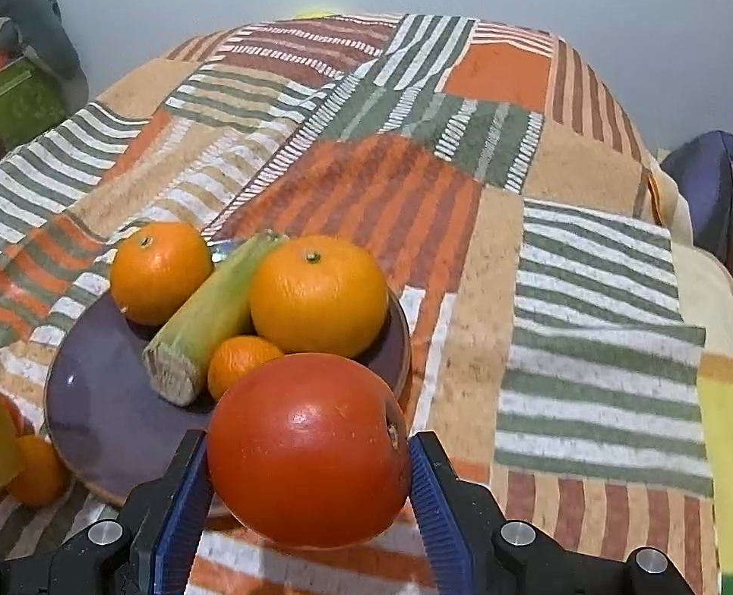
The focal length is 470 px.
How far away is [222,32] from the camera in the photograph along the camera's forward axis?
556 mm

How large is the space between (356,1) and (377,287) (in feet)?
4.009

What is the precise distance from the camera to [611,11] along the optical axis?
3.287 ft

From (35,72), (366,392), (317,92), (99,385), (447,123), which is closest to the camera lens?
(366,392)

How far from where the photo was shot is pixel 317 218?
33.2 centimetres

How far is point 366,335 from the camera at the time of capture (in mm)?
214

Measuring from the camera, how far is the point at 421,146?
39.4cm

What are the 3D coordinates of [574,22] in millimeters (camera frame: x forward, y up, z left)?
(1055, 767, -601)

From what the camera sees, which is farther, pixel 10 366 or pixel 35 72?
pixel 35 72

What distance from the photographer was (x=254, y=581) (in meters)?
0.151

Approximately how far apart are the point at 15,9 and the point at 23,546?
5.396 ft

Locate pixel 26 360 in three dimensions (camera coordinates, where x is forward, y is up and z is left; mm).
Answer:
(234, -37, 210)

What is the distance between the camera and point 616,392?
0.226 metres

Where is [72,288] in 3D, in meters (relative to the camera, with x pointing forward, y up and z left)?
(0.271, 0.009, 0.196)

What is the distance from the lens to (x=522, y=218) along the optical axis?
1.051 feet

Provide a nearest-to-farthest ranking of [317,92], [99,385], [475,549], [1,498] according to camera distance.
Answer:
1. [475,549]
2. [1,498]
3. [99,385]
4. [317,92]

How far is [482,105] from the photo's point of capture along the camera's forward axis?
0.441m

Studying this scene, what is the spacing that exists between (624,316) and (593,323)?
32mm

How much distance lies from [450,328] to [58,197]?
1.241 ft

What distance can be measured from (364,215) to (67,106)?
1.644m

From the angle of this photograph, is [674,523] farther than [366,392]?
Yes

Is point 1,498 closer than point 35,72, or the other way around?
point 1,498

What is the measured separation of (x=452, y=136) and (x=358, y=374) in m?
0.351
